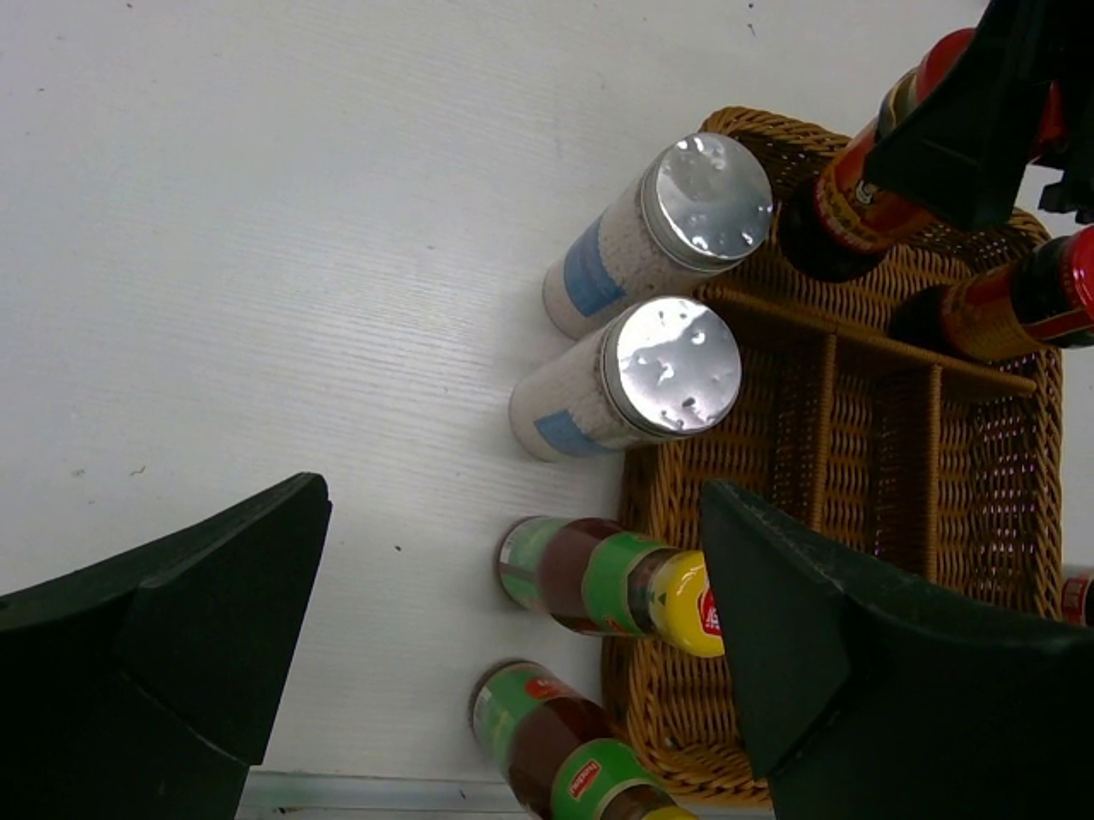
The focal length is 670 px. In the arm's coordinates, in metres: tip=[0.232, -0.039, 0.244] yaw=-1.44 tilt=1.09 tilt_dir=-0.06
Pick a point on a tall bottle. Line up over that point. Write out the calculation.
Tall bottle: pixel (602, 579)
Going straight down, the gripper lands at: (384, 517)
Offset right in the picture ≈ 0.066 m
Offset up in the picture ≈ -0.026 m
Picture right, in the arm's axes = (cos(yaw), sin(yaw)) = (cos(-1.44), sin(-1.44)) = (0.130, -0.991)
Picture up, in the arm's axes = (-sin(yaw), cos(yaw)) = (0.991, 0.130)
Move = offset right × picture right + offset up × picture up = 0.066 × (0.130, -0.991) + (-0.026) × (0.991, 0.130) = (-0.017, -0.069) m
New position = tip + move = (0.232, -0.039) + (-0.017, -0.069) = (0.215, -0.108) m
Length of the move = √((-0.017)² + (-0.069)²) = 0.071 m
Lined up already (within 0.02 m)? 0.071 ≥ 0.02, so no
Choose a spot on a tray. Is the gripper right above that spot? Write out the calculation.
Tray: pixel (913, 453)
Going straight down, the gripper lands at: (384, 517)
Offset right in the picture ≈ 0.330 m
Offset up in the picture ≈ 0.042 m
Picture right, in the arm's axes = (cos(yaw), sin(yaw)) = (cos(-1.44), sin(-1.44)) = (0.130, -0.991)
Picture up, in the arm's axes = (-sin(yaw), cos(yaw)) = (0.991, 0.130)
Move = offset right × picture right + offset up × picture up = 0.330 × (0.130, -0.991) + 0.042 × (0.991, 0.130) = (0.085, -0.322) m
New position = tip + move = (0.232, -0.039) + (0.085, -0.322) = (0.317, -0.361) m
Length of the move = √(0.085² + (-0.322)²) = 0.333 m
Lined up (within 0.02 m)? 0.333 ≥ 0.02, so no
